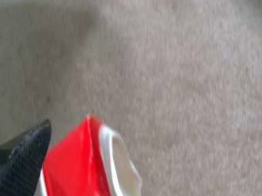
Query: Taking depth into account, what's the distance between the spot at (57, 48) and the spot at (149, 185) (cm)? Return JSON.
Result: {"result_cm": 18.3}
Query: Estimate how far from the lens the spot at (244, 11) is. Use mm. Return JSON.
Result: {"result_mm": 399}
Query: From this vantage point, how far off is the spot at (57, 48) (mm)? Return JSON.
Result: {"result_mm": 340}
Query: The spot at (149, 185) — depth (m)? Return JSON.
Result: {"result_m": 0.244}
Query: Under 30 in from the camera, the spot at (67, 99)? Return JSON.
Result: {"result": true}
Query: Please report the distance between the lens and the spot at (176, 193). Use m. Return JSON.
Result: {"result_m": 0.240}
